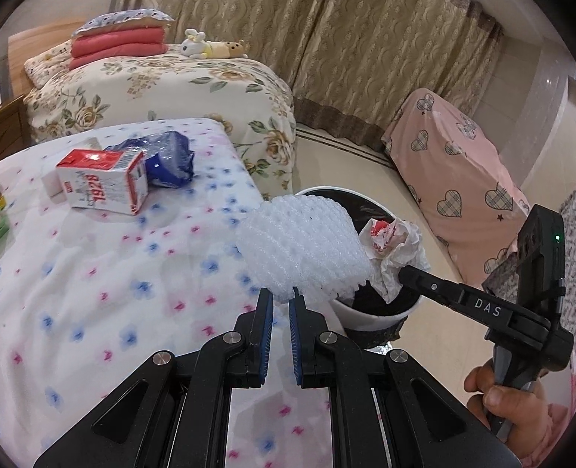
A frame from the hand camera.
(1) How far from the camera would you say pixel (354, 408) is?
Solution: 4.4 centimeters
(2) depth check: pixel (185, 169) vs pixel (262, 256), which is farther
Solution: pixel (185, 169)
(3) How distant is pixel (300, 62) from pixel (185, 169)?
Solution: 184.2 centimeters
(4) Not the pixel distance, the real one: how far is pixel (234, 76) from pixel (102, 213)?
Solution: 79.4 centimeters
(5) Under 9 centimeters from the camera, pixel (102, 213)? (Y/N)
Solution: N
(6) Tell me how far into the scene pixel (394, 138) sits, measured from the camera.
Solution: 176.5 centimeters
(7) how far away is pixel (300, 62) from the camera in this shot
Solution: 147.2 centimeters
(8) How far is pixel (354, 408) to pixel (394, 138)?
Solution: 215.2 centimeters
